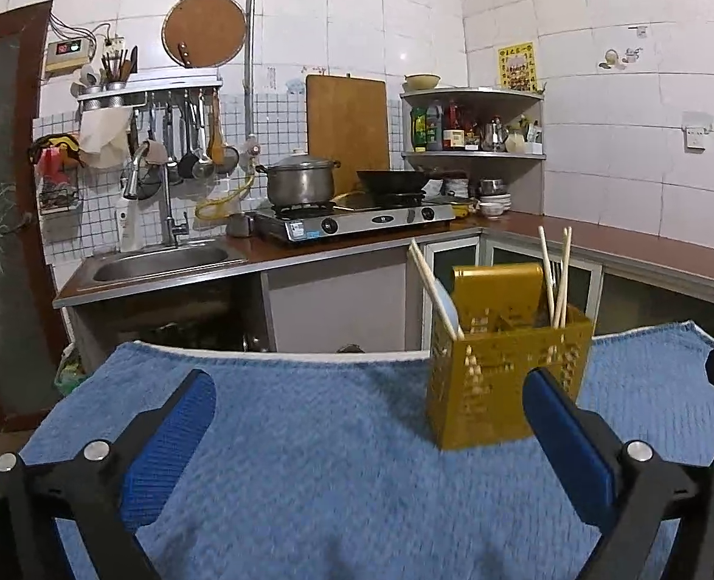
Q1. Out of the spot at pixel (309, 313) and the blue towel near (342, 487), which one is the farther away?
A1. The spot at pixel (309, 313).

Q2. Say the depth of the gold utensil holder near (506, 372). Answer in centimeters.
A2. 31.4 centimeters.

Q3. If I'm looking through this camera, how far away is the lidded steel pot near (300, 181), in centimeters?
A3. 122.2 centimeters.

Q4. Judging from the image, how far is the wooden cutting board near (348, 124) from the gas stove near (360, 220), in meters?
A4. 0.671 meters.

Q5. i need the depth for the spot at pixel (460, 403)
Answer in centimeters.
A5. 32.2 centimeters.

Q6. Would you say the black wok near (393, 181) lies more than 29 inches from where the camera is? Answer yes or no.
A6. Yes.

